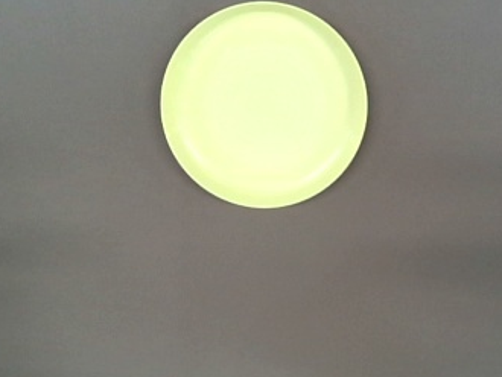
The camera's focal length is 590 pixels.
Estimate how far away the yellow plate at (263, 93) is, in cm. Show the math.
Actual size ≈ 18.4 cm
Opposite edges: (264, 2), (264, 207)
Apparent size = 207 - 2 = 205 px
Distance = focal length · actual size / apparent size = 590 · 18.4 / 205 = 53.0 cm
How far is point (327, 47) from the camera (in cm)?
51.6
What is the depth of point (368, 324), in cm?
59.5
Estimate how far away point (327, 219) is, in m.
0.57
